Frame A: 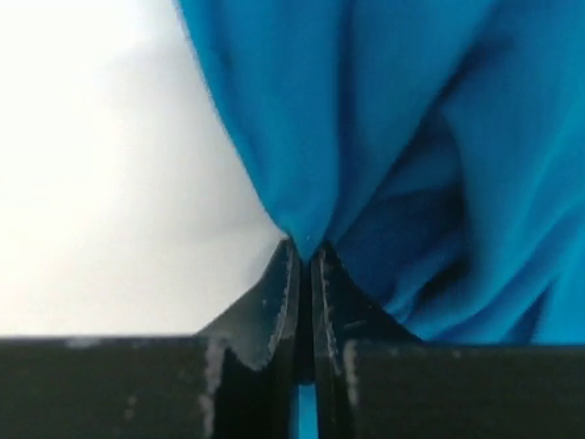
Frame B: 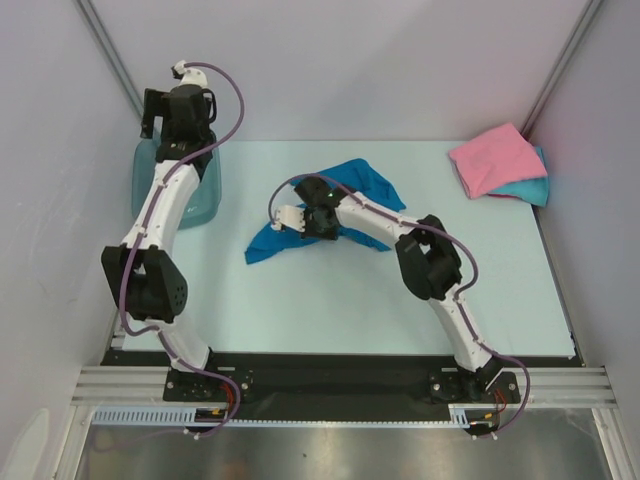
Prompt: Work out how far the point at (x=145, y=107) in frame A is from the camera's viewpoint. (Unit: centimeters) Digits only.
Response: 13.6

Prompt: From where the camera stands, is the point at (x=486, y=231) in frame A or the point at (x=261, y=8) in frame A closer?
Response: point at (x=261, y=8) in frame A

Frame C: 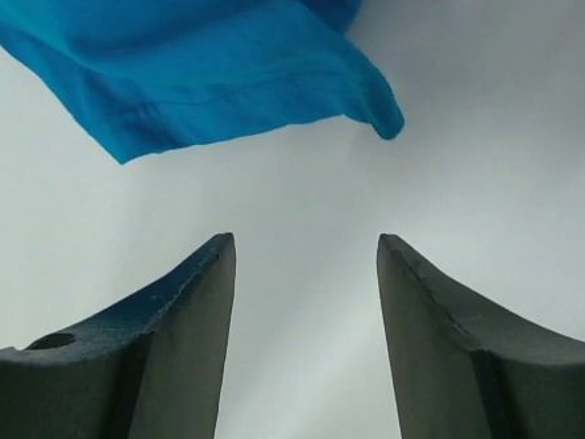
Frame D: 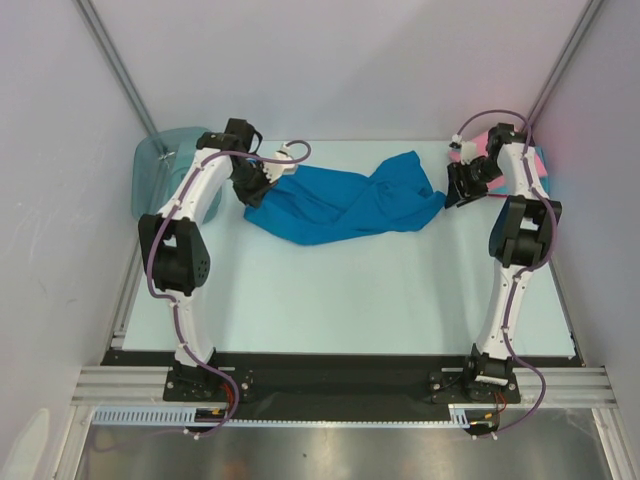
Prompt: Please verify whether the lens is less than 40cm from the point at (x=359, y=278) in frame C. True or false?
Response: True

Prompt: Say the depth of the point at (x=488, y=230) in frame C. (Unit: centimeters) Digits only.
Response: 18.7

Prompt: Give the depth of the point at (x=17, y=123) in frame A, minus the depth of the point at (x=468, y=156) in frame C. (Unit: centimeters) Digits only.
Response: -4.7

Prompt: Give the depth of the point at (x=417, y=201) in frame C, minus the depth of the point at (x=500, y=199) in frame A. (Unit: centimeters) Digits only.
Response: 5.0

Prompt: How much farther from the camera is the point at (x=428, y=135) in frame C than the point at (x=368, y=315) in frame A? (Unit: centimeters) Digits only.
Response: 8.9

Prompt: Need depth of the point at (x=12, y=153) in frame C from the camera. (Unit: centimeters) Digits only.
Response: 28.5

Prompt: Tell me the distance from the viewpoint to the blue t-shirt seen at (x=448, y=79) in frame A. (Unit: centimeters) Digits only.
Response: 13.4

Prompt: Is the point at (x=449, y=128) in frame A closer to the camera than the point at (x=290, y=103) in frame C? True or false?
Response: True

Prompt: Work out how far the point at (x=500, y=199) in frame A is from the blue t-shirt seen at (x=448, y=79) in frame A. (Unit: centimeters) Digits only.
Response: 3.7

